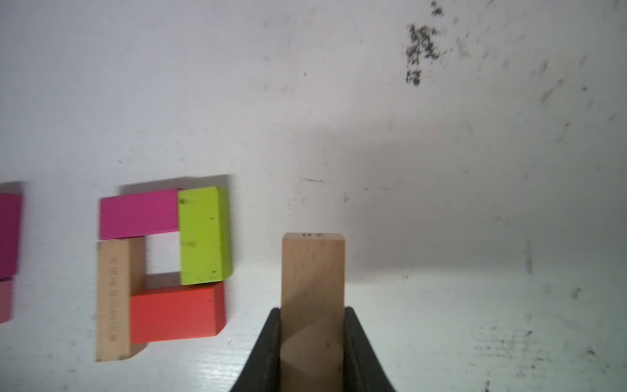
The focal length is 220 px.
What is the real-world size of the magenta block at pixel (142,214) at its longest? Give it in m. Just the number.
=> 0.059
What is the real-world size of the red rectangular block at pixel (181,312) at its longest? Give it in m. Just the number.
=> 0.063
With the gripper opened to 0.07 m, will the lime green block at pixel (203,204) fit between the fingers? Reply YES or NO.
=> YES
